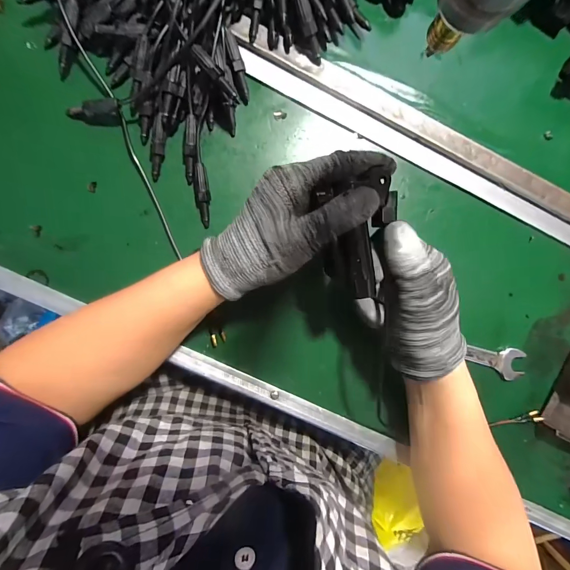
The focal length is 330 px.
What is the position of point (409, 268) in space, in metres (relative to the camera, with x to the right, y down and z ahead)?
(0.083, -0.011, 0.218)

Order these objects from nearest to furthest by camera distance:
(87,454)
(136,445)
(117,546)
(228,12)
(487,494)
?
(117,546)
(87,454)
(136,445)
(487,494)
(228,12)

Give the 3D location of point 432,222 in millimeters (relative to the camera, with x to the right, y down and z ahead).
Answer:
(144, -61, 317)

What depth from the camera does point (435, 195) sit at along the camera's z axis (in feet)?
1.02

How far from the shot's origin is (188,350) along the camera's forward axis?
298mm

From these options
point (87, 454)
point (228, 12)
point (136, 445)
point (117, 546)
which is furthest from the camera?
point (228, 12)

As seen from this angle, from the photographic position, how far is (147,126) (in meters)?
0.28

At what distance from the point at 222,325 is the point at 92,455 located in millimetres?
143

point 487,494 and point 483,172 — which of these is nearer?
point 487,494

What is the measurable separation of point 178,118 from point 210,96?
3.4 cm

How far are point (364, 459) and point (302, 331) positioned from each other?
20.7 centimetres

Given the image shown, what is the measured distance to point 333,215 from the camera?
198mm

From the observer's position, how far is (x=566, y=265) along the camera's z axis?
321 mm

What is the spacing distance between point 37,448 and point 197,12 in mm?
327

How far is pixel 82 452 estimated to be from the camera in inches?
7.23

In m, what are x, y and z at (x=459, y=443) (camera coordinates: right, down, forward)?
(0.136, 0.123, 0.252)

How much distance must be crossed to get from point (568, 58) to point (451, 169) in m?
0.15

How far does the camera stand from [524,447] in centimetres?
32.6

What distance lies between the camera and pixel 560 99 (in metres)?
0.31

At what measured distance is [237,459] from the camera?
218 mm

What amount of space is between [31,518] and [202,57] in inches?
11.91

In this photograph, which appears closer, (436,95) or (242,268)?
(242,268)

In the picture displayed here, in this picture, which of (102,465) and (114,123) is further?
(114,123)
